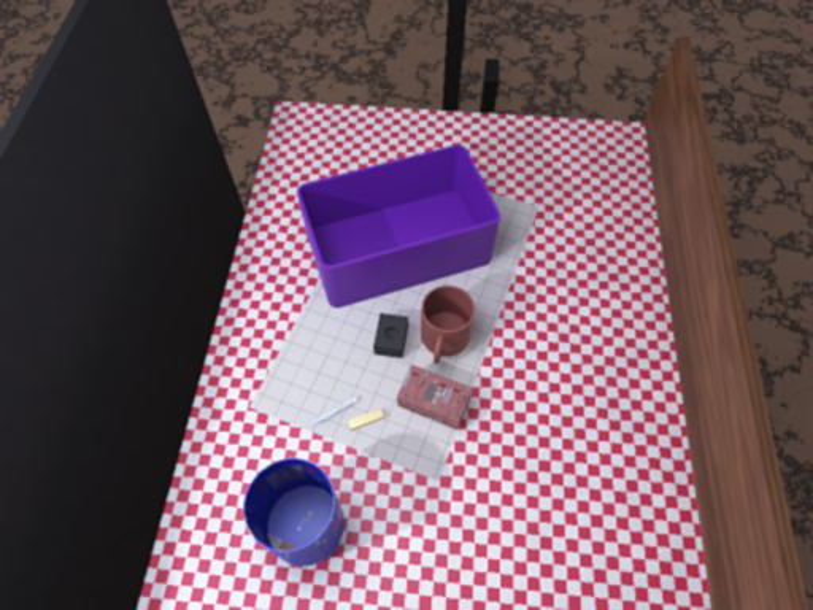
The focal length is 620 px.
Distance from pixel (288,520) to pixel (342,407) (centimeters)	19.8 centimeters
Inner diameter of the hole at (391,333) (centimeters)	2.6 centimeters
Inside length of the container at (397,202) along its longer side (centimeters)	31.9 centimeters
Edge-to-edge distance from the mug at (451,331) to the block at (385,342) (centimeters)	2.4 centimeters
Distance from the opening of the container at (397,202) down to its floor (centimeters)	12.8 centimeters
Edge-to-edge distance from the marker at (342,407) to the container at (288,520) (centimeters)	9.9 centimeters
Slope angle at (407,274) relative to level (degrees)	90°
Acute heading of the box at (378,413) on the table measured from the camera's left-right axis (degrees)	22°
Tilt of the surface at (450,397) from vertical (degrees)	90°
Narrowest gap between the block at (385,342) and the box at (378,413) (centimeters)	10.1 centimeters
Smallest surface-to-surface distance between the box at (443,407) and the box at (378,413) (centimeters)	2.8 centimeters
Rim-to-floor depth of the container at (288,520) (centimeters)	14.9 centimeters
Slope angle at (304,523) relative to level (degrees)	0°
